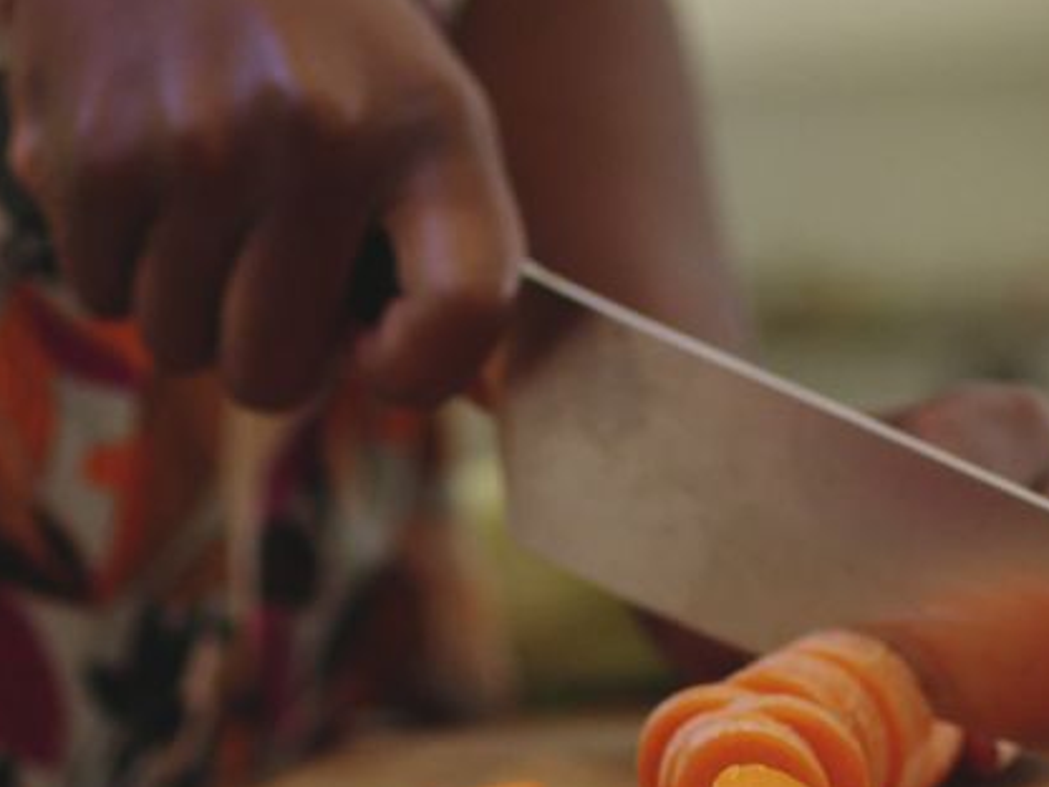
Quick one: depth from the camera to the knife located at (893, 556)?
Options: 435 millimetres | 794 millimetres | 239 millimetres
794 millimetres
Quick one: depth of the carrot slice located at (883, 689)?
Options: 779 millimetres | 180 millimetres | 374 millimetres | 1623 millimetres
779 millimetres
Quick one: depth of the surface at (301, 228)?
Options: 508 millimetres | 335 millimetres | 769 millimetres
769 millimetres
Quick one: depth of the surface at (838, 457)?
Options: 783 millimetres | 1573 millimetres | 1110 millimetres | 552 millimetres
783 millimetres
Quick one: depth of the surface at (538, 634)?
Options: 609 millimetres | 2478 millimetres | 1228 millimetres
1228 millimetres
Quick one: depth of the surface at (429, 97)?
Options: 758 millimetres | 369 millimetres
758 millimetres
